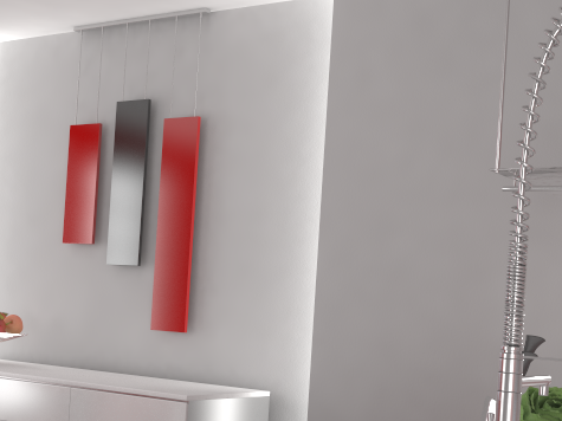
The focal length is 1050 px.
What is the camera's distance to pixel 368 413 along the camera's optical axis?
4.10m

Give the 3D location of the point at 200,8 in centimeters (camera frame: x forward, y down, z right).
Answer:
(492, -93, -38)

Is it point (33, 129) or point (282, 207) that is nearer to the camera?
point (282, 207)

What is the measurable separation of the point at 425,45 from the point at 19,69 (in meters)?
2.43

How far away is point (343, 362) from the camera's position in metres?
4.18

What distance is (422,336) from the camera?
13.2ft

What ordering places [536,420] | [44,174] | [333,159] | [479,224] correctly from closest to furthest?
[536,420], [479,224], [333,159], [44,174]

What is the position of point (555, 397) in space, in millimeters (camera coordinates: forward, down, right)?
(2645, 464, 672)

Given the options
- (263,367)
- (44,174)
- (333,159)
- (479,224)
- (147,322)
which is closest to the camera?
(479,224)

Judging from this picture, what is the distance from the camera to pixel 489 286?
12.8 feet

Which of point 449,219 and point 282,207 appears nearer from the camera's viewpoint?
point 449,219

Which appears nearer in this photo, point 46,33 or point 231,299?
point 231,299

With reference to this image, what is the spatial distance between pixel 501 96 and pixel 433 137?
128 cm

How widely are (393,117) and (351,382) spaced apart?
1.05 m

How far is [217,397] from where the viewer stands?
13.6 feet

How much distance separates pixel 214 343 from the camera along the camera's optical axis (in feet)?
15.6

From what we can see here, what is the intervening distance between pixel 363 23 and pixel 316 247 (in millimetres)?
948

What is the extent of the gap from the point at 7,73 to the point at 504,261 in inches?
119

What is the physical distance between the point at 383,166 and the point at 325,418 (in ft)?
3.35

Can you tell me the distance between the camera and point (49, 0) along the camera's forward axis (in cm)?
488

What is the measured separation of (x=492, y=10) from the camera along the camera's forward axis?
13.3ft

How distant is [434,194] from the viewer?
160 inches

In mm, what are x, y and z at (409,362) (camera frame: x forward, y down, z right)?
(4038, 580, 488)
